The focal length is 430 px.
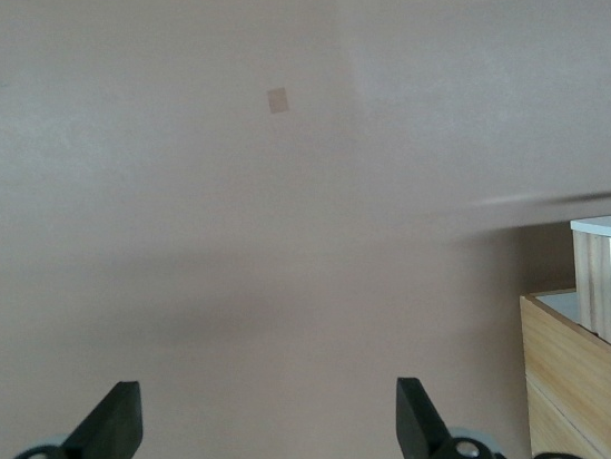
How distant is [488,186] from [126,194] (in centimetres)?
48.2

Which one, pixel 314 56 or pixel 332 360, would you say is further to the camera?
pixel 332 360

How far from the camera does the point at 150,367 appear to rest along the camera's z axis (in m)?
0.620

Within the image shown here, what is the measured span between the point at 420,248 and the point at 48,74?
549 mm

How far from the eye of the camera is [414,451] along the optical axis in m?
0.128

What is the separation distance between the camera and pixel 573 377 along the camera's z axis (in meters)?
0.466

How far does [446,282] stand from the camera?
0.582m

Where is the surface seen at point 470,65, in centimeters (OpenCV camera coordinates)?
(20.6, -20.6, 53.9)

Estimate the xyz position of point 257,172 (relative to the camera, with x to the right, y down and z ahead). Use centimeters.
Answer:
(-6.4, -7.6, 57.1)

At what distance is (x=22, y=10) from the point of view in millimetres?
553

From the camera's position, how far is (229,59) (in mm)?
551

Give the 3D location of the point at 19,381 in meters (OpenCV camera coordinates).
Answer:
(-0.428, 0.227, 0.634)

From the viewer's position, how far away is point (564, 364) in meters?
0.482

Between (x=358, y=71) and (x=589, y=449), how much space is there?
494 millimetres

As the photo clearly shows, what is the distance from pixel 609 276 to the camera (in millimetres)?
403

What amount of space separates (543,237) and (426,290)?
6.52 inches

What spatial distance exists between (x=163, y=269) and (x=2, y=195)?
0.815 ft

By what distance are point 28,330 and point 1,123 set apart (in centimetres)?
29.7

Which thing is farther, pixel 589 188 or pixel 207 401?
pixel 207 401

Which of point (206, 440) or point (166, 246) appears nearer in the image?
point (166, 246)

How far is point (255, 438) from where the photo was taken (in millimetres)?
629
